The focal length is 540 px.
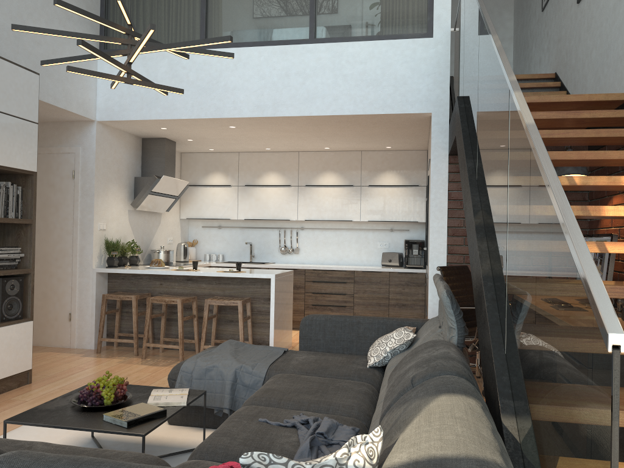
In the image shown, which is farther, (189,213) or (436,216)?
(189,213)

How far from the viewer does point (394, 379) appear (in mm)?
2185

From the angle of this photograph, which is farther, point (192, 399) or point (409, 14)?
point (409, 14)

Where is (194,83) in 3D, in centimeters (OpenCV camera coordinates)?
(-120, -153, 548)

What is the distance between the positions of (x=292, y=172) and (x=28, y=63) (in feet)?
11.7

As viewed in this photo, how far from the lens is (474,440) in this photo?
120 centimetres

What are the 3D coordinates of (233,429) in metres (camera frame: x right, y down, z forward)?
(-0.32, 0.80, 2.20)

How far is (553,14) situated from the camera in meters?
6.16

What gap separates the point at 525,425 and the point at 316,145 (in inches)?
224

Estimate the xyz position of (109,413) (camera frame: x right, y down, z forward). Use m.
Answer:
(-0.94, 0.83, 2.51)

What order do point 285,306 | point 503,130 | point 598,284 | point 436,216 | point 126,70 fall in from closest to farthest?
point 598,284 < point 503,130 < point 126,70 < point 436,216 < point 285,306

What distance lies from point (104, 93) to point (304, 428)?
184 inches

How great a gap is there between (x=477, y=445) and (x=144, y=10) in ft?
18.6

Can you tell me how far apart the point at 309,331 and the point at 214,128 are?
2988 millimetres

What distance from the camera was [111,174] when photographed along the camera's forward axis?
236 inches

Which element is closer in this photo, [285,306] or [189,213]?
[285,306]

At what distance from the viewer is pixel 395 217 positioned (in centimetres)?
714

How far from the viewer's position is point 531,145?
1.48 meters

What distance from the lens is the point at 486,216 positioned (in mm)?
2465

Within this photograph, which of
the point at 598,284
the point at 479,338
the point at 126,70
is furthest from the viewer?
the point at 126,70

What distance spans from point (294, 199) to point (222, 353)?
4136 millimetres

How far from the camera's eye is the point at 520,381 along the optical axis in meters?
1.59

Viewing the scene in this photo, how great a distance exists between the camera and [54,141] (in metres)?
5.78
